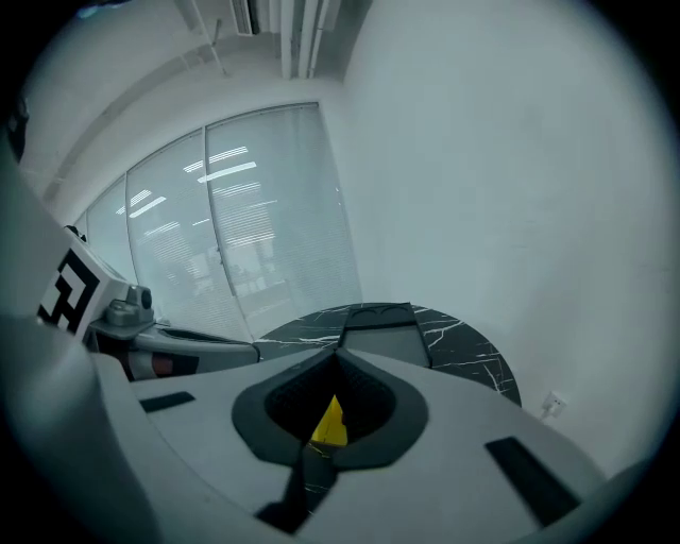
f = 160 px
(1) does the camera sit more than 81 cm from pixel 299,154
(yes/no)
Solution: Yes.
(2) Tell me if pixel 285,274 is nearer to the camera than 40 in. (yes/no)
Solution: No.
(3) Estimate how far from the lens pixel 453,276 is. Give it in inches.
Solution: 27.8 in.
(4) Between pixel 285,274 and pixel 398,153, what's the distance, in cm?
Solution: 122.2 cm.
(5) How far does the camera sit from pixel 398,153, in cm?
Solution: 83.0 cm.
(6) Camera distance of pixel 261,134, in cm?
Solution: 106.8 cm.
